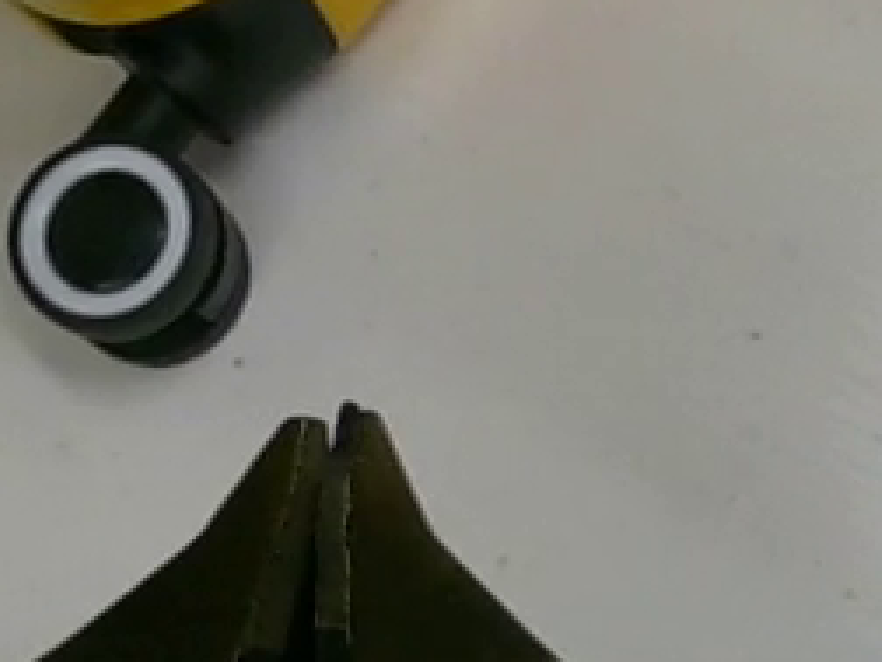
Set the gripper width for the wheel at <124, 246>: how wide is it? Tell me briefly.
Looks like 6.4 centimeters.

Checking: how far is the wheel at <124, 246> from my camera right now? Tell me briefly.
Roughly 34.9 centimeters from the viewpoint.

